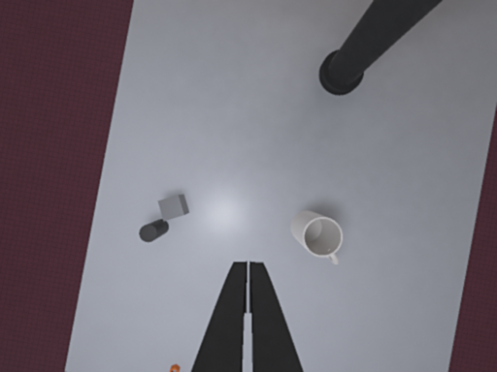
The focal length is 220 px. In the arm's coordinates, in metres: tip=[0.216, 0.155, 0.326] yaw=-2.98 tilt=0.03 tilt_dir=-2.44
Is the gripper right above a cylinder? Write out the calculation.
Cylinder: at (153, 231)
Going straight down, the gripper lands at: (245, 211)
Gap right in the picture ≈ -0.167 m
Gap up in the picture ≈ -0.031 m
Picture right, in the arm's axes = (cos(yaw), sin(yaw)) = (cos(-2.98), sin(-2.98)) = (-0.987, -0.161)
Picture up, in the arm's axes = (-sin(yaw), cos(yaw)) = (0.161, -0.987)
Move = gap right * picture right + gap up * picture up = -0.167 * (-0.987, -0.161) + (-0.031) * (0.161, -0.987) = (0.160, 0.057) m
New position = tip + move = (0.216, 0.155) + (0.160, 0.057) = (0.376, 0.212) m
Distance to move = sqrt(0.160^2 + 0.057^2) = 0.170 m
Lined up (within 0.02 m)? 0.170 >= 0.02, so no
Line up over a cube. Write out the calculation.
Cube: at (173, 206)
Going straight down, the gripper lands at: (245, 211)
Gap right in the picture ≈ -0.140 m
Gap up in the picture ≈ 0.012 m
Picture right, in the arm's axes = (cos(yaw), sin(yaw)) = (cos(-2.98), sin(-2.98)) = (-0.987, -0.161)
Picture up, in the arm's axes = (-sin(yaw), cos(yaw)) = (0.161, -0.987)
Move = gap right * picture right + gap up * picture up = -0.140 * (-0.987, -0.161) + 0.012 * (0.161, -0.987) = (0.140, 0.011) m
New position = tip + move = (0.216, 0.155) + (0.140, 0.011) = (0.356, 0.166) m
Distance to move = sqrt(0.140^2 + 0.011^2) = 0.140 m
Lined up to begin with (within 0.02 m)? 0.140 >= 0.02, so no
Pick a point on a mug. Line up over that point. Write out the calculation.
Mug: at (317, 234)
Going straight down, the gripper lands at: (245, 211)
Gap right in the picture ≈ 0.155 m
Gap up in the picture ≈ -0.050 m
Picture right, in the arm's axes = (cos(yaw), sin(yaw)) = (cos(-2.98), sin(-2.98)) = (-0.987, -0.161)
Picture up, in the arm's axes = (-sin(yaw), cos(yaw)) = (0.161, -0.987)
Move = gap right * picture right + gap up * picture up = 0.155 * (-0.987, -0.161) + (-0.050) * (0.161, -0.987) = (-0.161, 0.024) m
New position = tip + move = (0.216, 0.155) + (-0.161, 0.024) = (0.055, 0.179) m
Distance to move = sqrt((-0.161)^2 + 0.024^2) = 0.163 m
Lined up to begin with (within 0.02 m)? 0.163 >= 0.02, so no
